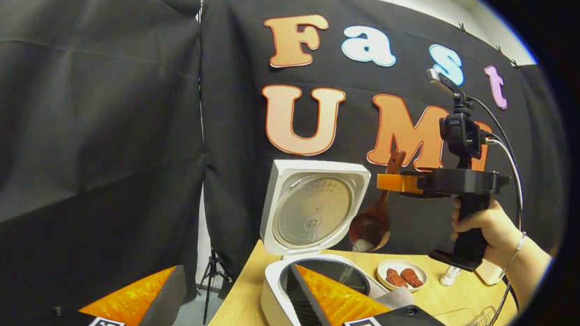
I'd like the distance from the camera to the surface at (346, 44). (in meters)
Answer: 0.834
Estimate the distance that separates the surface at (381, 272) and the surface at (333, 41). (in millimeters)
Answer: 1039
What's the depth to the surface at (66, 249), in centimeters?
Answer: 26.7
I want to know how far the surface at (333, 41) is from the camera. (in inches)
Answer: 33.0
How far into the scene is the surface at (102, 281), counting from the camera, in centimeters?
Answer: 36.0
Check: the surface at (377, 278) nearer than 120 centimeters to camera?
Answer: Yes
